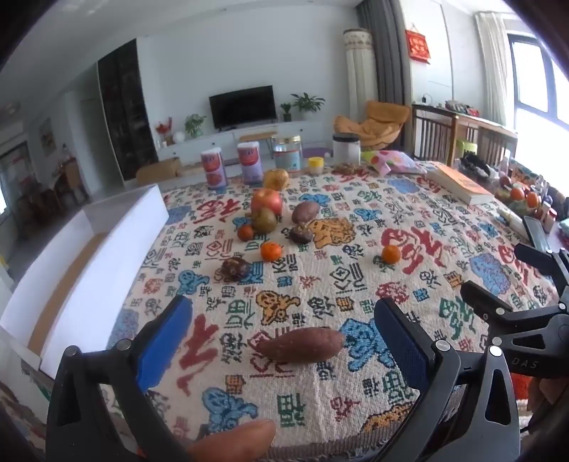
How far is the surface at (100, 171) from the surface at (271, 398)?
Options: 31 ft | 4 ft | 16 ft | 8 ft
Answer: 16 ft
is the surface at (294, 105) nearer to camera compared to the surface at (352, 129)
Options: Yes | No
Answer: No
Estimate the camera's range to the surface at (100, 171).
Options: 17 ft | 10 ft
Answer: 10 ft
What depth does the camera see the surface at (442, 126) at?
Options: 2 ft | 3 ft | 5 ft
Answer: 5 ft
